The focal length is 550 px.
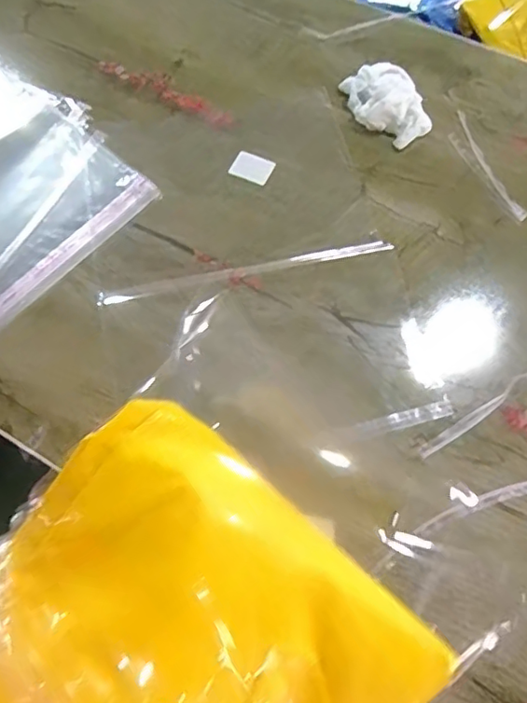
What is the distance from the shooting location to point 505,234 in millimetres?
514

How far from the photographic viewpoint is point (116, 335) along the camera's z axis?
0.477 metres

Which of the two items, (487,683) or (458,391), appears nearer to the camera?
(487,683)

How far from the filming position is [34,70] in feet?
1.963

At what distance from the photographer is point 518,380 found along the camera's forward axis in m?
0.456

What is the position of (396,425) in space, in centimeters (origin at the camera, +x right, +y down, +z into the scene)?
(10.5, 5.9, 44.1)

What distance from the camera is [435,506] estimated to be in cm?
41.7

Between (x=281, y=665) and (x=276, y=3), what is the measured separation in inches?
26.32

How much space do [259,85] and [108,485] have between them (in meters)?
0.483

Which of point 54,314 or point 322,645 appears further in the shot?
point 54,314

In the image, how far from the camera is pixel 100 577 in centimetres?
26.7

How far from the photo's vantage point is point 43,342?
18.67 inches

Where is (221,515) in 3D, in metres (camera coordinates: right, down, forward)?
(-0.021, 0.080, 0.270)

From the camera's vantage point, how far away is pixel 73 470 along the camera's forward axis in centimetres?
28.8

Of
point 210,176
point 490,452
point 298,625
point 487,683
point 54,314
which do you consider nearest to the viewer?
point 298,625

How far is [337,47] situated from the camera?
613 millimetres

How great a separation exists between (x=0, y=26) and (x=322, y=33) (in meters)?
0.370

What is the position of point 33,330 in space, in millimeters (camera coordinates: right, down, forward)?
(-202, -18, 478)

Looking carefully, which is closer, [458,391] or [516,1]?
[458,391]

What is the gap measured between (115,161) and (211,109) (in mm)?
119

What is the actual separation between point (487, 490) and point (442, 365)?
10.4 centimetres

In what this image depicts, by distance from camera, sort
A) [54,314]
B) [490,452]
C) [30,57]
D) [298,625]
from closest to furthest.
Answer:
[298,625] → [490,452] → [54,314] → [30,57]

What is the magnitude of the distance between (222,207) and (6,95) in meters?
0.273
